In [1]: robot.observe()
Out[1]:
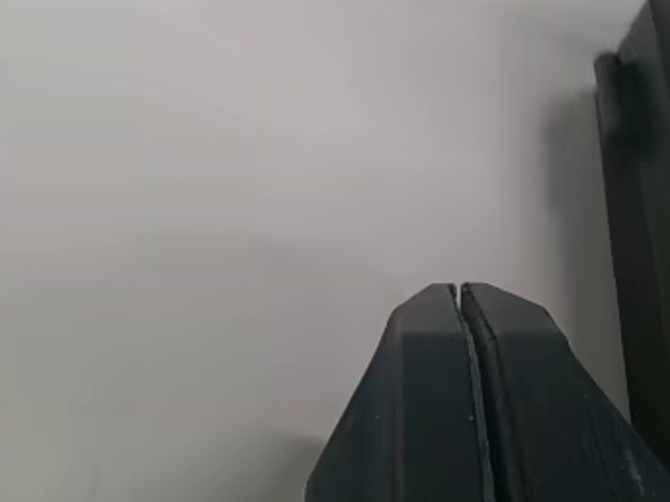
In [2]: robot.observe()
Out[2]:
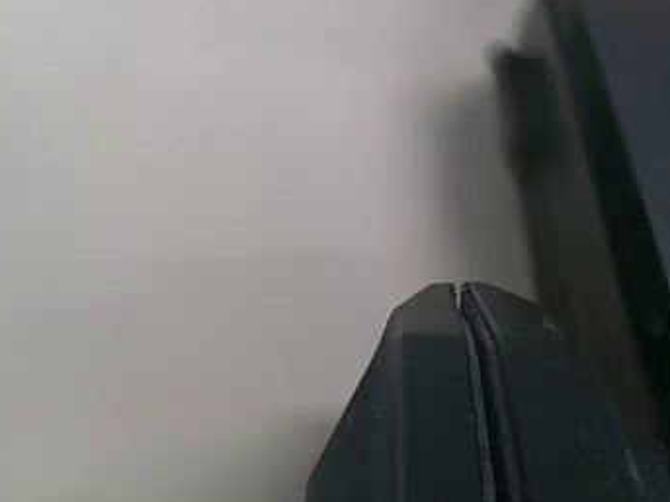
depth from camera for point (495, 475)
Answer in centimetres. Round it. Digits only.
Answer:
6
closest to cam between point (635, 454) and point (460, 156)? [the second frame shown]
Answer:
point (635, 454)
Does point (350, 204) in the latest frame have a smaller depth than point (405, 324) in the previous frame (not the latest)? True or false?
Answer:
False
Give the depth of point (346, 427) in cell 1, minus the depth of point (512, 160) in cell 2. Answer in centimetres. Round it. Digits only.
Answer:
-6
